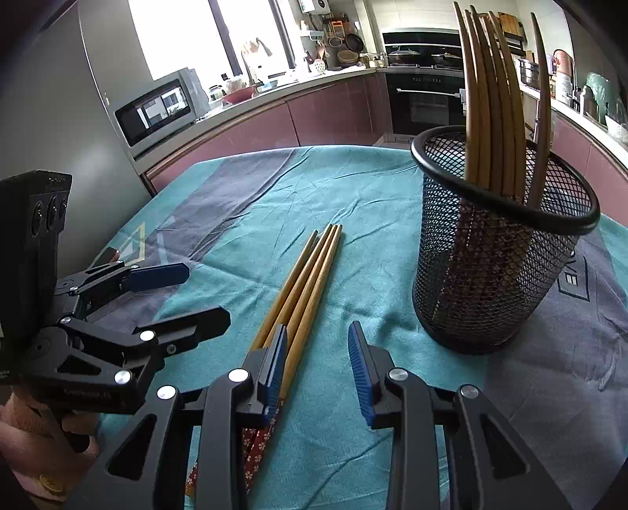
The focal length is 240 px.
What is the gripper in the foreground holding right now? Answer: Nothing, its jaws are open.
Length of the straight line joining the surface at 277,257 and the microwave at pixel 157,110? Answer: approx 862 mm
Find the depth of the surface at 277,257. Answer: Depth: 193 mm.
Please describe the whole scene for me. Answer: A table covered with a teal and purple cloth stands in a kitchen, with a few chopsticks lying on it and more standing in a black mesh holder on the right. Black gripper parts reach in from the left and the bottom. Behind the table are counters with dark pinkish cabinets, a microwave on the left and a built-in oven at the back.
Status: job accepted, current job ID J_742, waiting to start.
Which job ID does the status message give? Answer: The job ID is J_742.
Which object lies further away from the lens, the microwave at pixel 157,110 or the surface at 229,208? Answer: Looks like the microwave at pixel 157,110.
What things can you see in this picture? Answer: I can see chopsticks, a black mesh holder, a tablecloth, black gripper parts, a microwave, an oven, pans and kitchen cabinets.
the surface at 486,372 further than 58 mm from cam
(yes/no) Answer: yes
